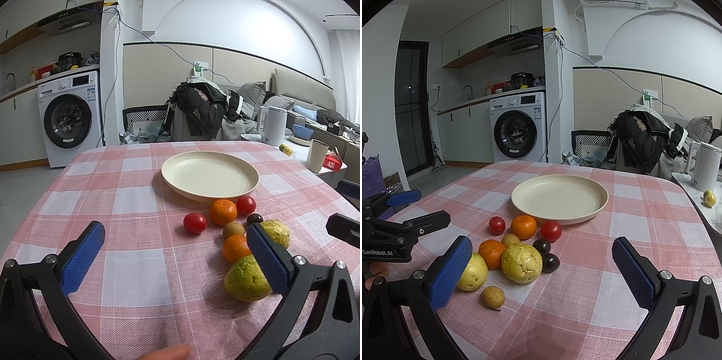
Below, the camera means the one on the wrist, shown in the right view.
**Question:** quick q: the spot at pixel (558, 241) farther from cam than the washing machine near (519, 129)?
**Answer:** no

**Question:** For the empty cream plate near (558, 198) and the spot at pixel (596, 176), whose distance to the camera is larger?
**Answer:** The spot at pixel (596, 176).

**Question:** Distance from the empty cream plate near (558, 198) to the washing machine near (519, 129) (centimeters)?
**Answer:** It comes to 151.0cm.

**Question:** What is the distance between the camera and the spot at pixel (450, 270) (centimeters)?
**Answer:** Its depth is about 7.0cm.

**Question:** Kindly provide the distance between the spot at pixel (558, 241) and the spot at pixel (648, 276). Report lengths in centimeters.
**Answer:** 19.1cm

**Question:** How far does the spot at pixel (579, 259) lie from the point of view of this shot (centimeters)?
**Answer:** It's about 20.5cm away.

